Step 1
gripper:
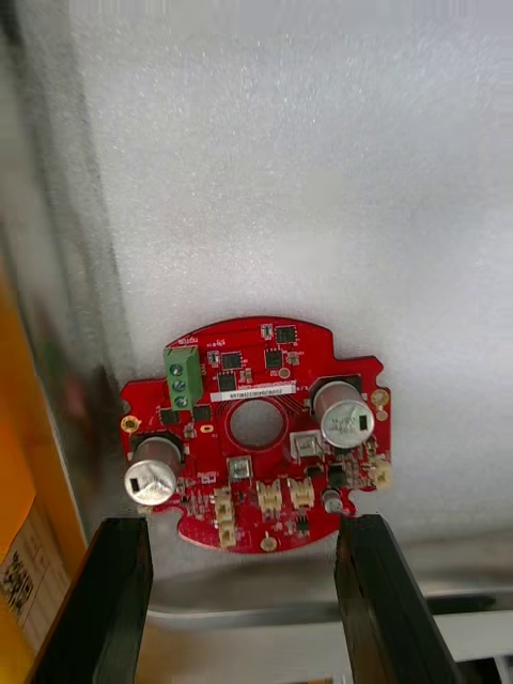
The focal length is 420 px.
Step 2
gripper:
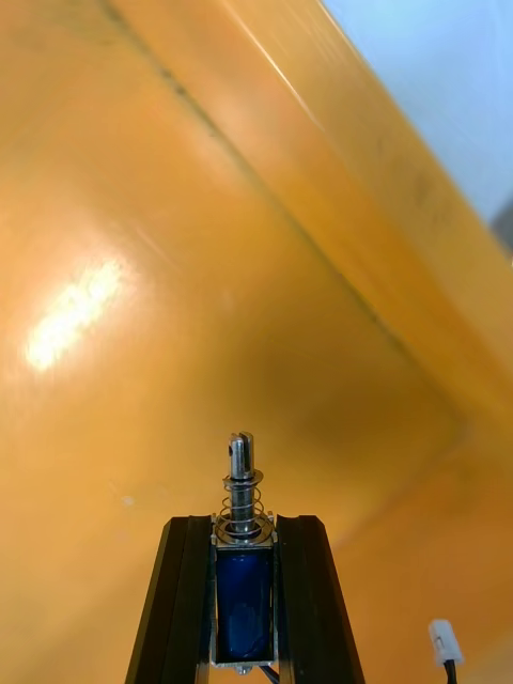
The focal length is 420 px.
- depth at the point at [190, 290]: 15 cm.
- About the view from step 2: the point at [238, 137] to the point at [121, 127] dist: 4 cm.
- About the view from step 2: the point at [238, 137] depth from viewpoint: 14 cm.
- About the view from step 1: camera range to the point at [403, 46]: 11 cm.
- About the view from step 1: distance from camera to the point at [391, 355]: 14 cm.
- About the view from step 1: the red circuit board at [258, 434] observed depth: 15 cm.
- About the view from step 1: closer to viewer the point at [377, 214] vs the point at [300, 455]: The point at [377, 214].
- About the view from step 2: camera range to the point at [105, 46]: 14 cm.
